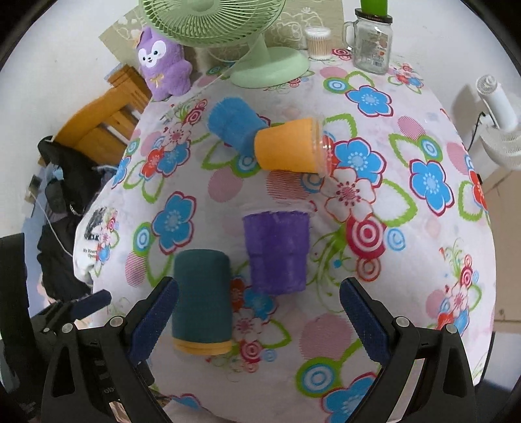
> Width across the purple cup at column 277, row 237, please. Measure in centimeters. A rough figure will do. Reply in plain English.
Edge to edge, the purple cup at column 277, row 237 spans 5 centimeters.
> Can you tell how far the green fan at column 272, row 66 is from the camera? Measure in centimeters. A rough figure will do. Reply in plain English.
In this image, the depth of the green fan at column 272, row 66 is roughly 31 centimeters.
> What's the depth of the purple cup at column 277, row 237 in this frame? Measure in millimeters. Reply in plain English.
From where the picture was taken, the purple cup at column 277, row 237 is about 166 millimeters away.
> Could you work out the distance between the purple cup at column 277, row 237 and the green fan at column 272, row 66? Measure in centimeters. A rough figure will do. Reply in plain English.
The distance of the purple cup at column 277, row 237 from the green fan at column 272, row 66 is about 36 centimeters.
